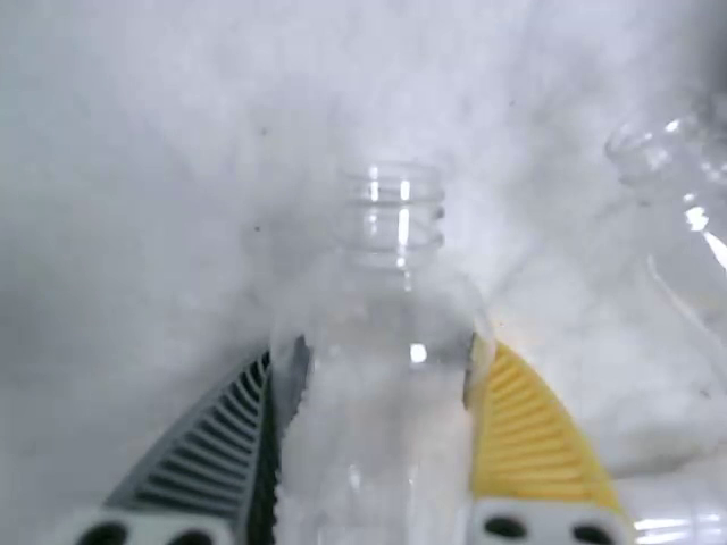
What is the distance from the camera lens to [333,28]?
10.2cm

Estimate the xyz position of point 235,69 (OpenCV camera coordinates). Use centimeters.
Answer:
(-2.6, -4.1, 10.4)

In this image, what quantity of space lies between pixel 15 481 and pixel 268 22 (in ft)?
0.41

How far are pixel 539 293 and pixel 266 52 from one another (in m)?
0.08

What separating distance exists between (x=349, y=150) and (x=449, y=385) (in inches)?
2.33

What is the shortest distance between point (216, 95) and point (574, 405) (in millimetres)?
111

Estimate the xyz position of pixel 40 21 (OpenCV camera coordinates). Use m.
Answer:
(-0.064, -0.049, 0.100)

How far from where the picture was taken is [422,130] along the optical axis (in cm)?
10.8

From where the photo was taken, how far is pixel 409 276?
12.7cm

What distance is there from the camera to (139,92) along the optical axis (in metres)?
0.10

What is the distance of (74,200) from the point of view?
0.11m

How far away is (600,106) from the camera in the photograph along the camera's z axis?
0.11 metres

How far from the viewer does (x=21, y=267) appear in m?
0.11

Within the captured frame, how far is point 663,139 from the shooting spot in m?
0.11
